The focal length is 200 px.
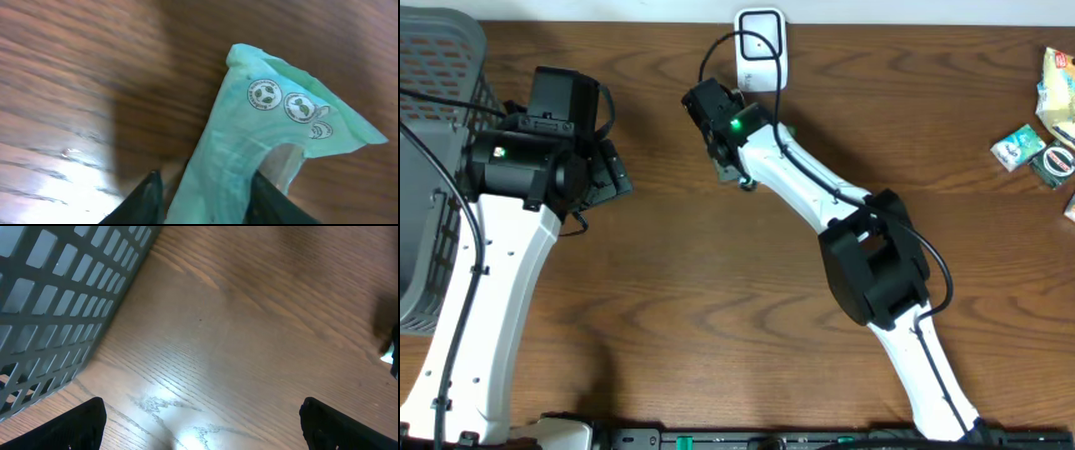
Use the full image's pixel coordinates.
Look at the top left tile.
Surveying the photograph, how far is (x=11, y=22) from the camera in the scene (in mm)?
86

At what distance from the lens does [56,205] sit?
3.79 inches

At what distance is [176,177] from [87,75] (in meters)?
0.068

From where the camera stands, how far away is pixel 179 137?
109 millimetres

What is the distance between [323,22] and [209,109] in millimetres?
92

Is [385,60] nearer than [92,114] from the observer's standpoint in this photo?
No

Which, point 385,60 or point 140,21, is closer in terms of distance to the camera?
point 140,21

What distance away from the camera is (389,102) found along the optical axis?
0.480 ft

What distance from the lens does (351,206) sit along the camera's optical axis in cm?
14.6

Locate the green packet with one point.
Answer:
[249, 143]

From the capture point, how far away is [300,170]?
5.15 inches

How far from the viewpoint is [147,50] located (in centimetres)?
10.1

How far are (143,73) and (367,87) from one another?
5.95 inches

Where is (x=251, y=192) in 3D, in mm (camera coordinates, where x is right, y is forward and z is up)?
(22, 80, -32)

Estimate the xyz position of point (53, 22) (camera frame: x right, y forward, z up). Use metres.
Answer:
(-0.065, 0.089, 0.040)

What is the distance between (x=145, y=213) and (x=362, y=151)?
0.510ft

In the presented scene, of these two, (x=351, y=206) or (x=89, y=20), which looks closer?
(x=89, y=20)

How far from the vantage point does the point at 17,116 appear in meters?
0.089
